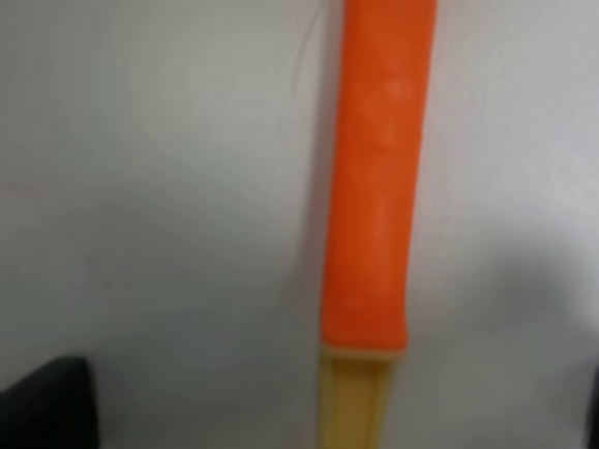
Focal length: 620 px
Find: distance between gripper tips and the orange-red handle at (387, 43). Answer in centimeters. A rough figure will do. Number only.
7
